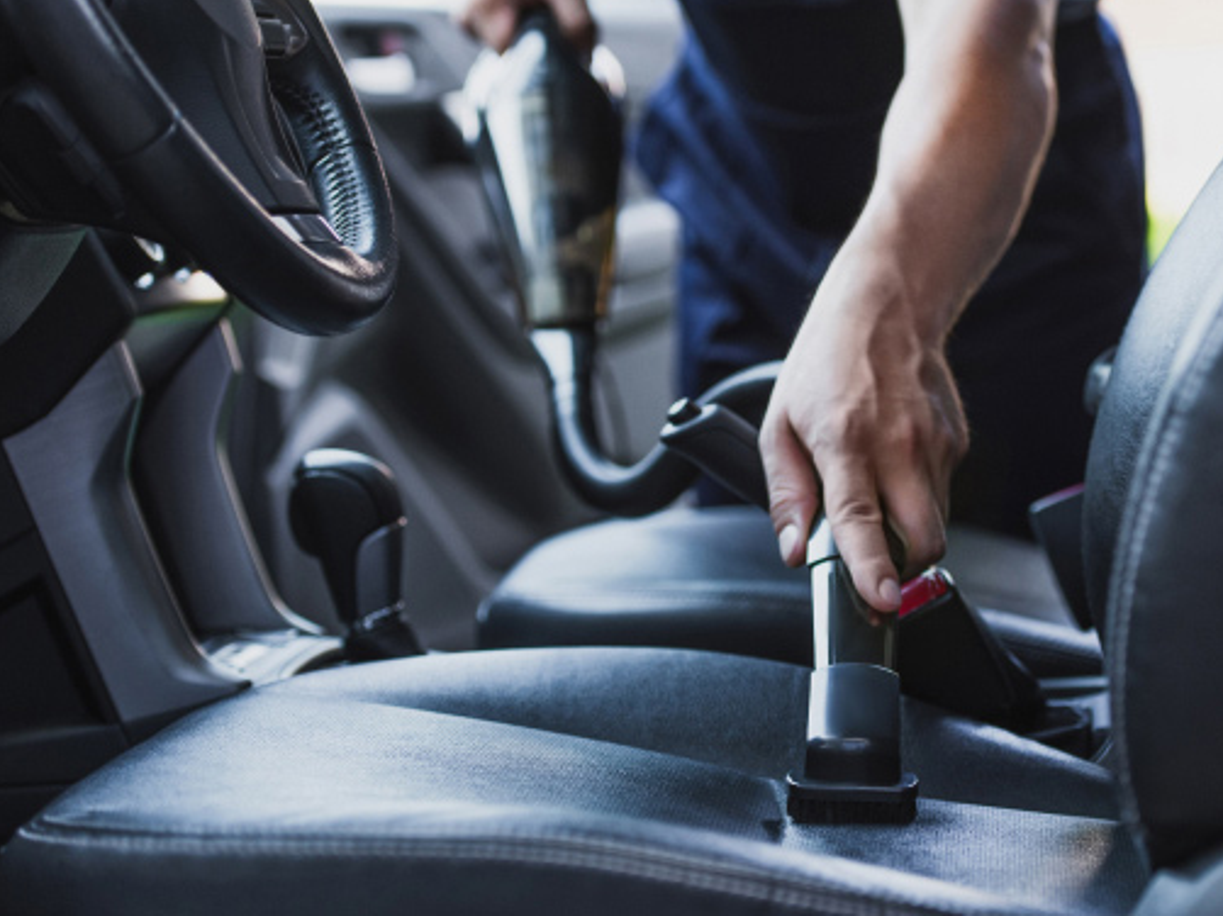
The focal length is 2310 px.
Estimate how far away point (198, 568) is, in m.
1.29
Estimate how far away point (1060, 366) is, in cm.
168.2
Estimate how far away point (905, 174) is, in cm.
124.6
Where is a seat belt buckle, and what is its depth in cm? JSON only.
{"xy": [961, 656], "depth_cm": 121.4}
